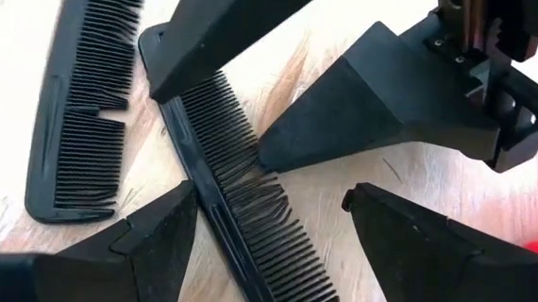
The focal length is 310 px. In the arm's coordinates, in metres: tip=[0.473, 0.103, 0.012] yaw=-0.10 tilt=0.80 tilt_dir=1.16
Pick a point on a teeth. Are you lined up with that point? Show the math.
Teeth: pixel (252, 181)
Spot straight below the gripper: (263, 197)
Offset right in the image ≈ -0.005 m
Offset up in the image ≈ 0.006 m
Image right, in the arm's axes = (cos(yaw), sin(yaw)) = (cos(-0.10), sin(-0.10)) = (0.995, -0.100)
Image up, in the arm's axes = (-sin(yaw), cos(yaw)) = (0.100, 0.995)
Move = offset right * image right + offset up * image up = -0.005 * (0.995, -0.100) + 0.006 * (0.100, 0.995) = (-0.004, 0.006) m
Target = tip + move = (0.473, 0.103) + (-0.004, 0.006) = (0.469, 0.109) m
Distance to move = sqrt((-0.004)^2 + 0.006^2) = 0.007 m
Lined up (within 0.02 m)? 0.007 < 0.02, so yes
